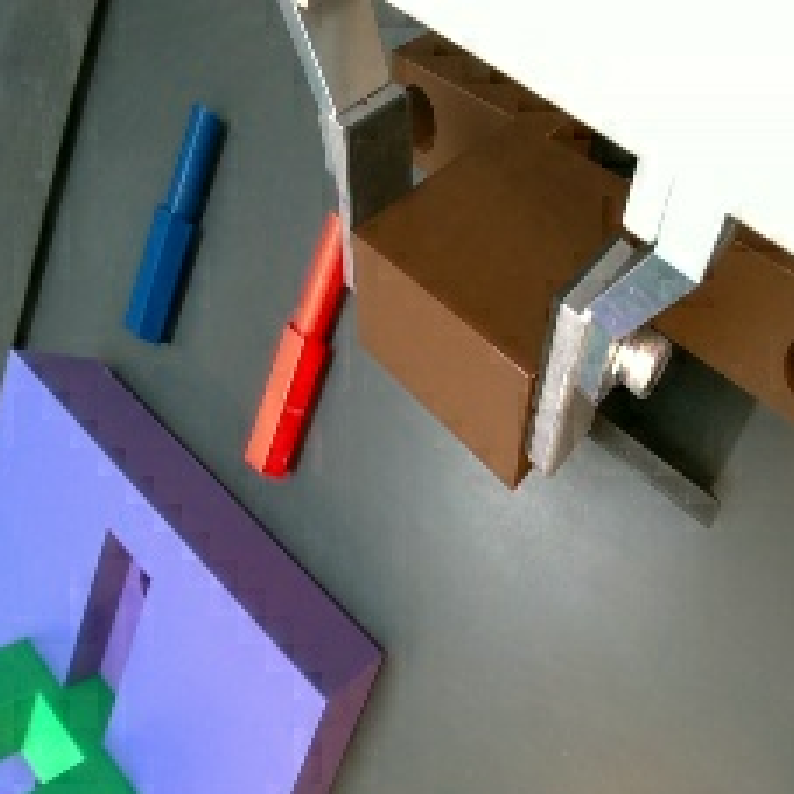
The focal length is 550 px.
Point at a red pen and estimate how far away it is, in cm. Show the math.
Pixel: (281, 417)
Endpoints: (280, 338), (327, 353)
Size in pixels = sqrt((327 - 280)^2 + (353 - 338)^2) = 49 px
Real size: about 2.3 cm
Depth = focal length * real size / size in pixels = 550 * 2.3 / 49 = 25.8 cm
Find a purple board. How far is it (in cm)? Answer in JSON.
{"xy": [243, 687], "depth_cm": 23.4}
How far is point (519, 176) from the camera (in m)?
0.17
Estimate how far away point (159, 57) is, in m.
0.32
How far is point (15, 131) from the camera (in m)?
0.33
